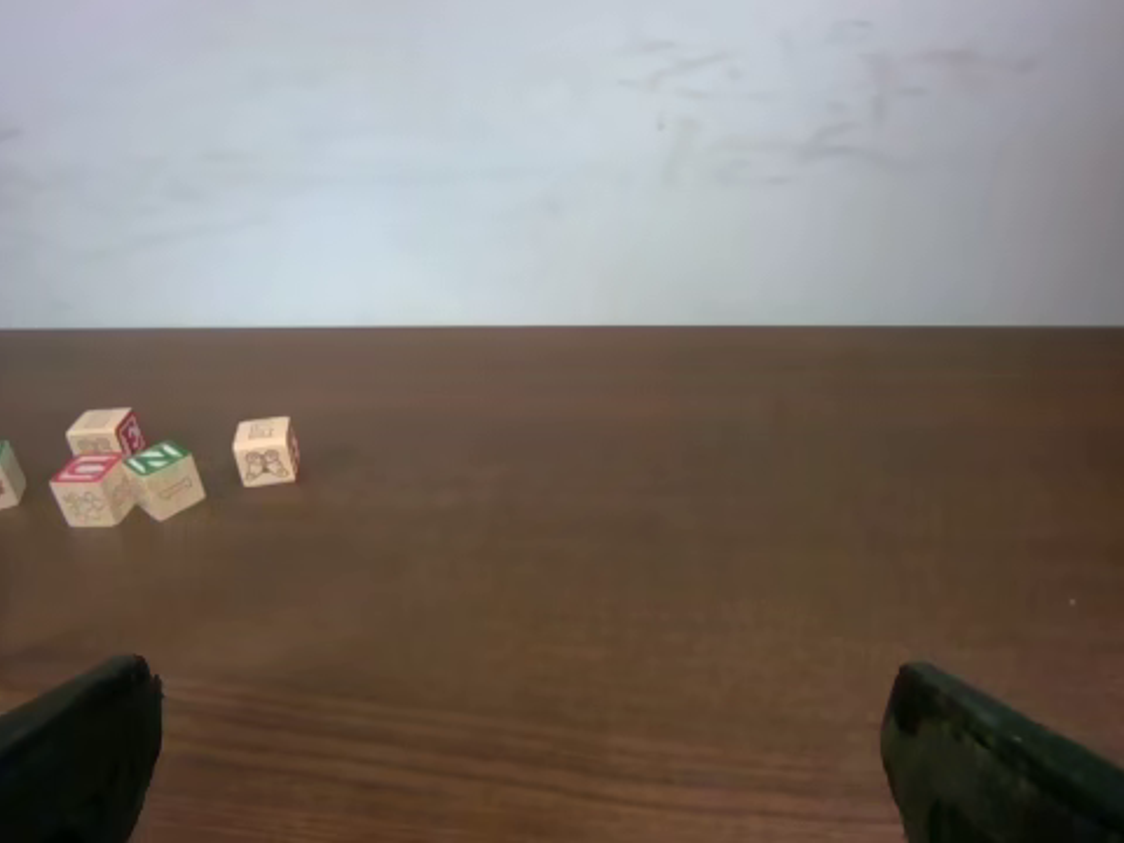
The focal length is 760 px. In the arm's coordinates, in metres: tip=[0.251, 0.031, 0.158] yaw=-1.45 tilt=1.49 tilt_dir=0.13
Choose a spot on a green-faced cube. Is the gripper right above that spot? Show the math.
Green-faced cube: at (162, 467)
Where the gripper would land: below the image
Error right in the image ≈ -0.208 m
Error up in the image ≈ 0.284 m
Image right, in the arm's axes = (cos(yaw), sin(yaw)) = (cos(-1.45), sin(-1.45)) = (0.121, -0.993)
Image up, in the arm's axes = (-sin(yaw), cos(yaw)) = (0.993, 0.121)
Move = error right × image right + error up × image up = -0.208 × (0.121, -0.993) + 0.284 × (0.993, 0.121) = (0.257, 0.241) m
Target = tip + move = (0.251, 0.031) + (0.257, 0.241) = (0.508, 0.272) m
Length of the move = √(0.257² + 0.241²) = 0.352 m
Lined up (within 0.02 m)? 0.352 ≥ 0.02, so no
